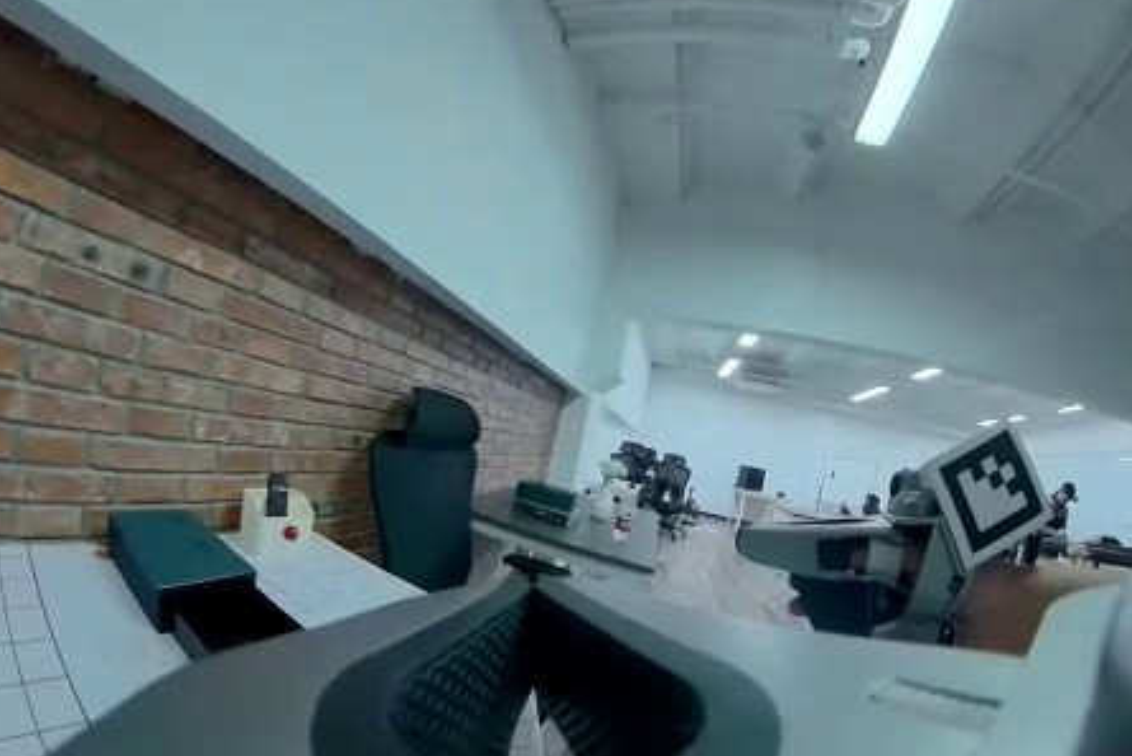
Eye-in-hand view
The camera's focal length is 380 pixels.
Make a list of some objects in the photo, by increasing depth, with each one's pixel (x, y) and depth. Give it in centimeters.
- white emergency stop box: [260, 535], 60.0 cm
- black office chair: [423, 474], 107.6 cm
- grey desk: [591, 548], 125.3 cm
- dark green box: [550, 502], 150.3 cm
- black office chair: [670, 500], 473.6 cm
- black office chair: [632, 454], 475.9 cm

